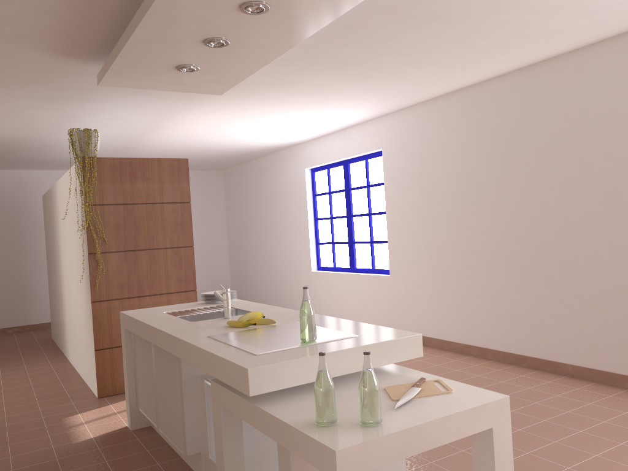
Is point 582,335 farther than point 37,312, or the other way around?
point 37,312

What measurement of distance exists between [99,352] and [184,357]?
2.31m

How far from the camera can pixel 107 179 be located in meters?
4.57

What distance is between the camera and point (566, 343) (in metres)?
4.28

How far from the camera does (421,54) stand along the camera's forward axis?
12.9ft

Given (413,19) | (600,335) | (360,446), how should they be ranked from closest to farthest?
(360,446)
(413,19)
(600,335)

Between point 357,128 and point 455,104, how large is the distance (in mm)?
1573

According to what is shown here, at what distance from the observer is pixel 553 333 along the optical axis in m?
4.38

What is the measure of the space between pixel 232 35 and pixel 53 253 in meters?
5.00

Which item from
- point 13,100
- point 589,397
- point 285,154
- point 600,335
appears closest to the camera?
point 589,397

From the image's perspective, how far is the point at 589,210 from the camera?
13.3 feet

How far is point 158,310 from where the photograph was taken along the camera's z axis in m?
3.69

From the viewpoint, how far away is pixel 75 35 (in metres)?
3.18

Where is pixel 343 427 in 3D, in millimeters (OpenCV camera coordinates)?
(94, 607, 1716)

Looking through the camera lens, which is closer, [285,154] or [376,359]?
[376,359]

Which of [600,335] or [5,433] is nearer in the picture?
[5,433]

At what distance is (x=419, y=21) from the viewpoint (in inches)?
130

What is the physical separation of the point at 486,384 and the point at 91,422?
9.69 ft

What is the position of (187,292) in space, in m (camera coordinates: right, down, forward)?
(-1.14, 0.51, 4.90)

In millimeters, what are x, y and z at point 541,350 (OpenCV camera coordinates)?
(1874, 948, 4486)

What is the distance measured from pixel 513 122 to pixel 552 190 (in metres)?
0.69

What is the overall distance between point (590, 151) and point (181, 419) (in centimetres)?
338

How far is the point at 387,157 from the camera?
603cm
